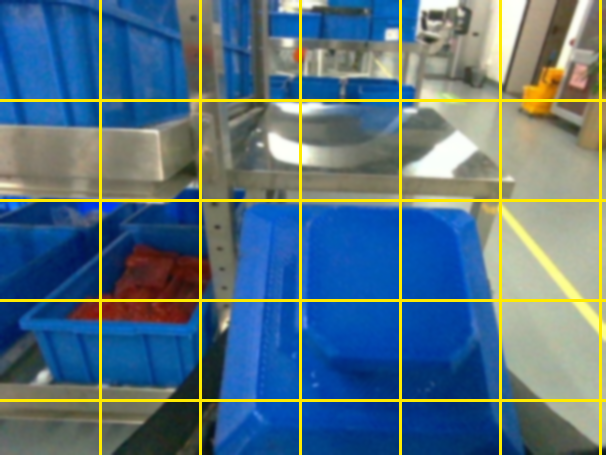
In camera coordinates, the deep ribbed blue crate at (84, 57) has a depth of 487 mm.
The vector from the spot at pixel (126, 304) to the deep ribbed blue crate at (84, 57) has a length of 630 mm.
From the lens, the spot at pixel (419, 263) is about 65 mm away.
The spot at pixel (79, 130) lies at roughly 497 mm from the camera.
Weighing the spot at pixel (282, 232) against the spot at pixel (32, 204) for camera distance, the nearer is the spot at pixel (282, 232).
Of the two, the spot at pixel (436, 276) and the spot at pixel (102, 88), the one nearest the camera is the spot at pixel (436, 276).
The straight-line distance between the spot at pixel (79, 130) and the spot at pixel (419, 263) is 556 mm.
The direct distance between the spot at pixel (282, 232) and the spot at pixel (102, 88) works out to 568 mm.
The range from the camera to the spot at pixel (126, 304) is 946 mm.
